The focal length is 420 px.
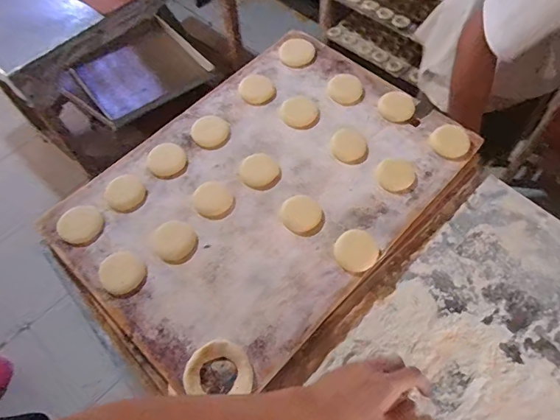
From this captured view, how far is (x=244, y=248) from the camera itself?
62.2 centimetres

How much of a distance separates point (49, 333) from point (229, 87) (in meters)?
1.387

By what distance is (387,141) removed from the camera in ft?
2.290

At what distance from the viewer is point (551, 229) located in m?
0.651

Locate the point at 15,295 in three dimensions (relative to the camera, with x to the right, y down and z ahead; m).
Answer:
(-1.038, 0.337, 1.649)

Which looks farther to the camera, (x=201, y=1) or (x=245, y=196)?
(x=201, y=1)

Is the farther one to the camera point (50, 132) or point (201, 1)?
point (201, 1)

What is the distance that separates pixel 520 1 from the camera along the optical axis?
687 millimetres

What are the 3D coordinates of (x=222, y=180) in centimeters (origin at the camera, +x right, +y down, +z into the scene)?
(-9.2, -4.7, 67.7)

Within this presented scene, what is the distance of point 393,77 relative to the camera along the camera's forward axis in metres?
1.855

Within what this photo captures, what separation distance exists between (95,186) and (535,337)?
0.697 meters

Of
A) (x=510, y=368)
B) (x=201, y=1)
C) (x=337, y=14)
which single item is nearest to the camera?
(x=510, y=368)

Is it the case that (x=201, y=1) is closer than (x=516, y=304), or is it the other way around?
(x=516, y=304)

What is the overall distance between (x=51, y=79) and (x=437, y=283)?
1.313 meters

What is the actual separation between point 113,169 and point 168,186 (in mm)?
105

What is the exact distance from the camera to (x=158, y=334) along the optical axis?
563mm

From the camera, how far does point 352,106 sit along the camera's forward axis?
2.428 ft

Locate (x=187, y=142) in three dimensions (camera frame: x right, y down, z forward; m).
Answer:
(-0.160, -0.117, 0.725)

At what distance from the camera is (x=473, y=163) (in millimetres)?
703

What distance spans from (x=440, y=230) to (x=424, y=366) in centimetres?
21.4

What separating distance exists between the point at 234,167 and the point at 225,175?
2.1 centimetres

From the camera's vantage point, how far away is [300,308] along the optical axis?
57.3 centimetres

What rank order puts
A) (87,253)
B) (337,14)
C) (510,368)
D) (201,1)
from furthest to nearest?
(201,1)
(337,14)
(87,253)
(510,368)
